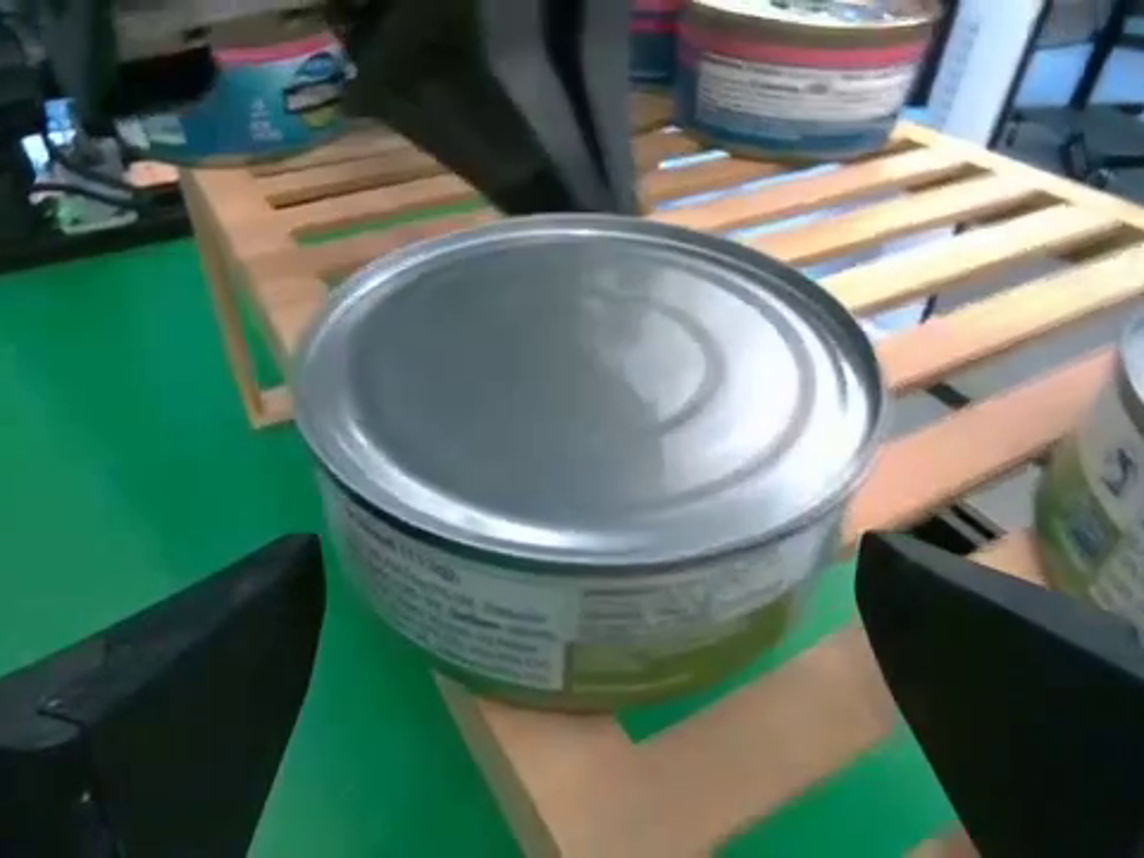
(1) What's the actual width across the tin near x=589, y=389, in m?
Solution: 0.080 meters
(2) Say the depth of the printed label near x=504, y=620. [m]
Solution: 0.097 meters
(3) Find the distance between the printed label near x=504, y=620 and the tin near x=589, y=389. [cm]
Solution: 3.5 centimeters
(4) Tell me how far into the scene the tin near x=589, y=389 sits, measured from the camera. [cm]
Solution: 11.2 centimeters
